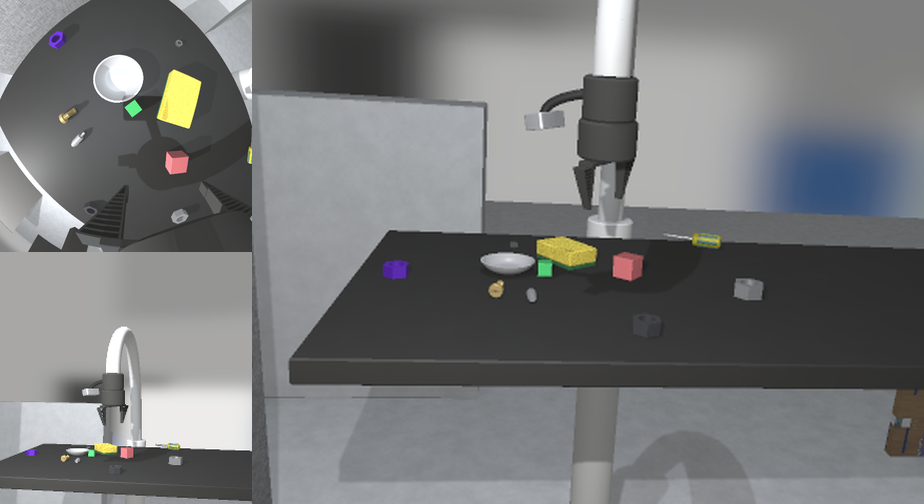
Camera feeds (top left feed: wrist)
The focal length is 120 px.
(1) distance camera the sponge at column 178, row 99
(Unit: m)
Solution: 0.179
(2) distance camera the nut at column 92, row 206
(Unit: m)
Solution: 0.232
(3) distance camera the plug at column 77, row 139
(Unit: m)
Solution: 0.209
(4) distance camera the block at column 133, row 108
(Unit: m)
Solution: 0.192
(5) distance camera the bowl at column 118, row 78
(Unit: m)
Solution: 0.200
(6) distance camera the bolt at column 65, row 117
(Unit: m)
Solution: 0.201
